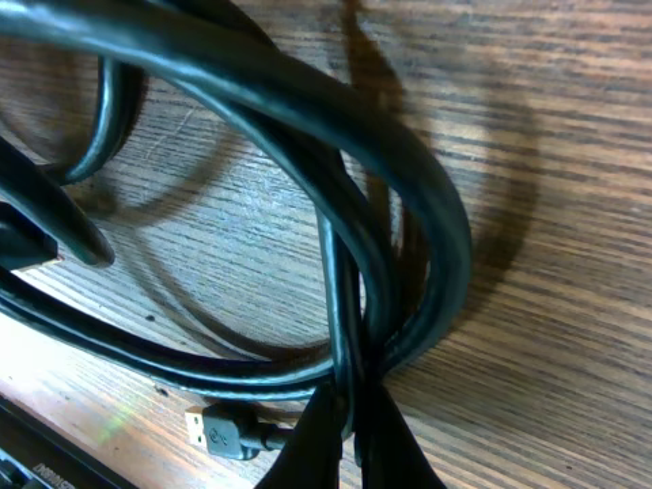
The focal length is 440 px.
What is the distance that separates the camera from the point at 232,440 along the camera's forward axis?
5.68 inches

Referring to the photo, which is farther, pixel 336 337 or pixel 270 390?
pixel 270 390

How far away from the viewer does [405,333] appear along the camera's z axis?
76 mm

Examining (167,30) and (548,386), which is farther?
(548,386)

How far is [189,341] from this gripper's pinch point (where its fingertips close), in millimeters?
61

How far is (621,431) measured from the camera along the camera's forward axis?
69 mm

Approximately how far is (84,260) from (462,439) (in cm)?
10.1

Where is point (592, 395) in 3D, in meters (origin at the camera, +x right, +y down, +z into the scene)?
(0.043, 0.025, 0.068)

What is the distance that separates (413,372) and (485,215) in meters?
0.041

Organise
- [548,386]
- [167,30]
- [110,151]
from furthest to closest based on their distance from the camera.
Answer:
[110,151]
[548,386]
[167,30]

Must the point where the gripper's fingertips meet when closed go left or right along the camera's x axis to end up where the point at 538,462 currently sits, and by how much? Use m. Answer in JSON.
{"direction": "right", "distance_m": 0.036}

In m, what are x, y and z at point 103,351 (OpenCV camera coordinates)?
(-0.065, 0.031, 0.133)

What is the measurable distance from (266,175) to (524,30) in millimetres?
47

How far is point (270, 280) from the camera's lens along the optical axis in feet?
0.314

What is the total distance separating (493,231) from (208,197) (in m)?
0.057

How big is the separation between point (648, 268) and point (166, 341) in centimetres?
13.1

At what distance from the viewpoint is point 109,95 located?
0.280 ft

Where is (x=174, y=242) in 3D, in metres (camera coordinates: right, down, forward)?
(-0.036, 0.000, 0.107)

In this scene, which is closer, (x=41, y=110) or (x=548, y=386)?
(x=548, y=386)

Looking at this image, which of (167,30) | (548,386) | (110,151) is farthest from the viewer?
(110,151)

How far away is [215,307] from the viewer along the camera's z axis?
11.5 centimetres

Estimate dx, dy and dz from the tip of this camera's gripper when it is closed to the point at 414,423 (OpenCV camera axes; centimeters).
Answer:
(1.4, 0.6, 0.3)

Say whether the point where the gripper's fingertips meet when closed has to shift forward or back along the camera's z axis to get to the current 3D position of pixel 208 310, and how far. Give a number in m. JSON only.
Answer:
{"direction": "forward", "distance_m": 0.022}

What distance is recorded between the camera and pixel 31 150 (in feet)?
0.396

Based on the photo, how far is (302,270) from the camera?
89mm

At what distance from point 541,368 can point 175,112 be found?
7.8 centimetres

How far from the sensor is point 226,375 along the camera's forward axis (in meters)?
0.117
